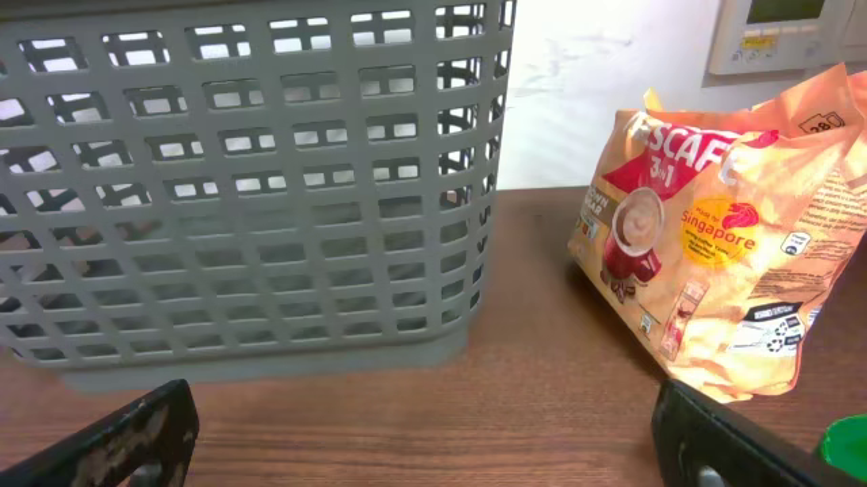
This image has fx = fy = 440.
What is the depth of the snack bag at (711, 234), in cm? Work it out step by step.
Actual size: about 17.3 cm
Endpoints: (656, 358), (773, 100)
Size in pixels = sqrt((773 - 656)^2 + (358 - 100)^2) = 283 px
Depth = focal length * actual size / size in pixels = 440 * 17.3 / 283 = 26.9 cm
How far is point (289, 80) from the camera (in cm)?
20.6
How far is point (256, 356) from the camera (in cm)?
31.3
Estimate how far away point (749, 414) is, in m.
0.278
